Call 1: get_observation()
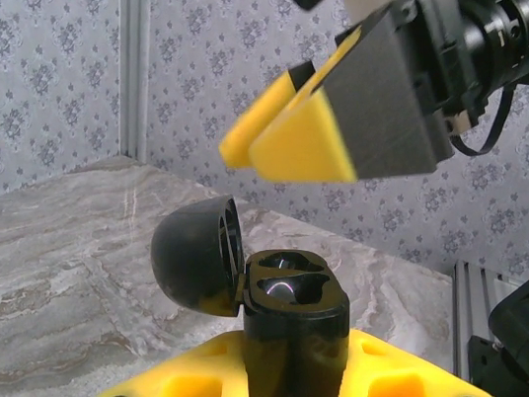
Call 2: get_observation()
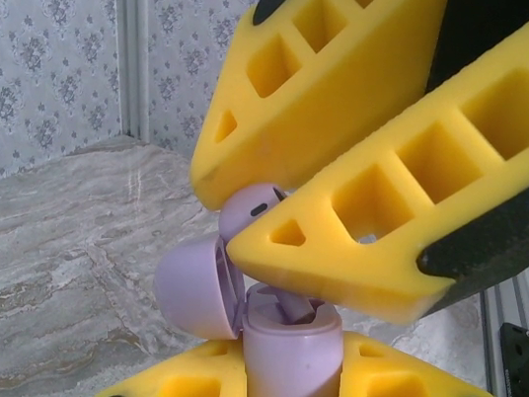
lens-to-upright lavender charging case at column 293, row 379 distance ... 6.6 cm
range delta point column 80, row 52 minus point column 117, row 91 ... -11.6 cm
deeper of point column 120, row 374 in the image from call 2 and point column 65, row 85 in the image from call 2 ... Point column 65, row 85 in the image from call 2
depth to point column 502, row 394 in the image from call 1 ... 37.3 cm
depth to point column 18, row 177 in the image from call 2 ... 61.4 cm
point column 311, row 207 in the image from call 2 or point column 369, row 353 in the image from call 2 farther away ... Point column 369, row 353 in the image from call 2
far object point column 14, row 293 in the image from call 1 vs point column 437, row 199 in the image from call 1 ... Point column 437, row 199 in the image from call 1
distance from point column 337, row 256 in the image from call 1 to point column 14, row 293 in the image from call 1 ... 45.4 cm
